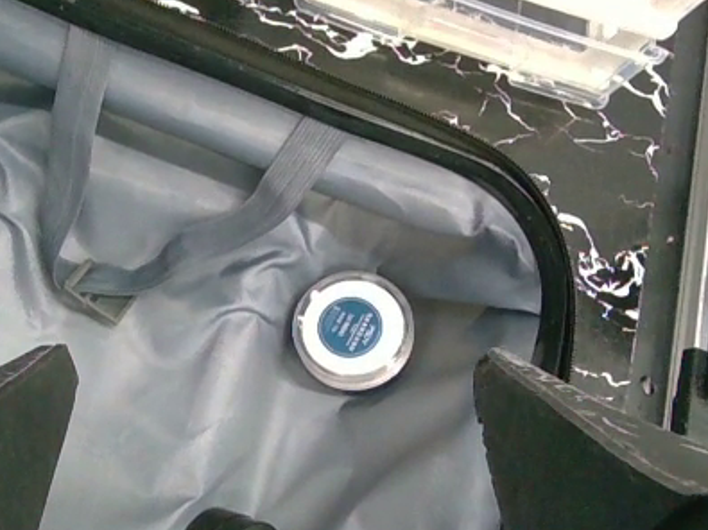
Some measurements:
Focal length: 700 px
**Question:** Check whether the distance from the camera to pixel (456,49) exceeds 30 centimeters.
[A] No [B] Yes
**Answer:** [B]

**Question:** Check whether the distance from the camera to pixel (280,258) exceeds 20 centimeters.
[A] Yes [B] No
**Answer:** [A]

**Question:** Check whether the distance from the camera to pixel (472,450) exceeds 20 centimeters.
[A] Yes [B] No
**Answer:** [A]

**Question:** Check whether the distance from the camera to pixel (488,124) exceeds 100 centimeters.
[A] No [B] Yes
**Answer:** [A]

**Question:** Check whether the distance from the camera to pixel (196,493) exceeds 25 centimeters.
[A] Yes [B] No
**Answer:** [A]

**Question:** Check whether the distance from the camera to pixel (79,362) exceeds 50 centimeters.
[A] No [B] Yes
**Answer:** [A]

